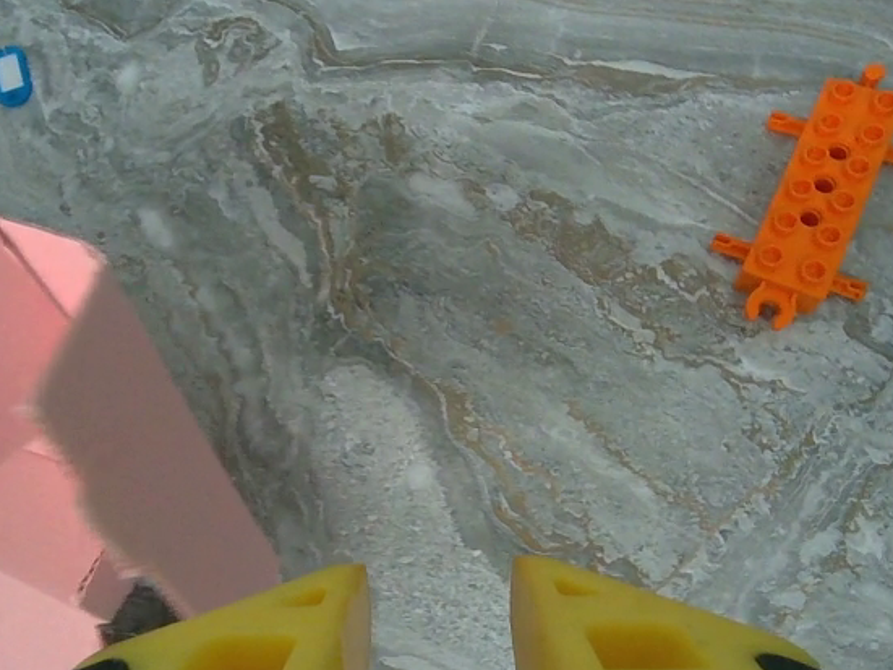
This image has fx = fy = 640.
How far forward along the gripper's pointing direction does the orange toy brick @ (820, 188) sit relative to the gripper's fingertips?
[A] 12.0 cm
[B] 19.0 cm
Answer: [B]
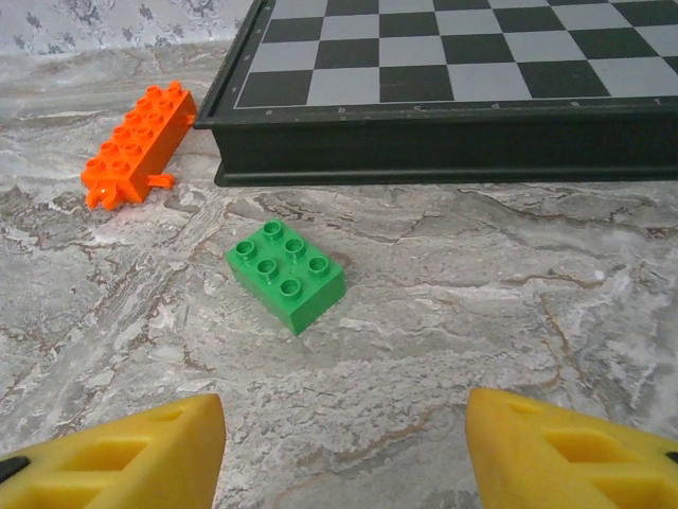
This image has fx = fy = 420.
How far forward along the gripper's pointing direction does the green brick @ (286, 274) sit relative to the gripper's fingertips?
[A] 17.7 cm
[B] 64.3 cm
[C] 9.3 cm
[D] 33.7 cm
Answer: [C]
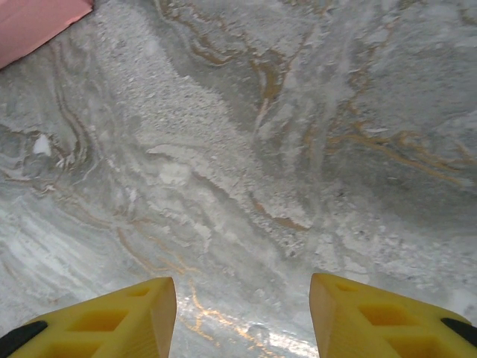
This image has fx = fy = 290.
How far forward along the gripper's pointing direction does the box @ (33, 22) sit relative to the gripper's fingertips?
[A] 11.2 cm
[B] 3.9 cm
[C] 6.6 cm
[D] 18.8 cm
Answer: [D]
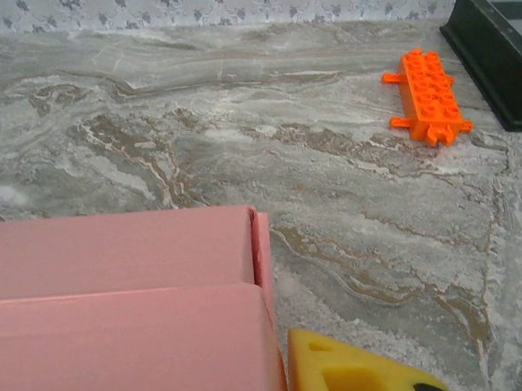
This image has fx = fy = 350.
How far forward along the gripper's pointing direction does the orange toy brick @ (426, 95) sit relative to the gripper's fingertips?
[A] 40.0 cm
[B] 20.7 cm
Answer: [B]
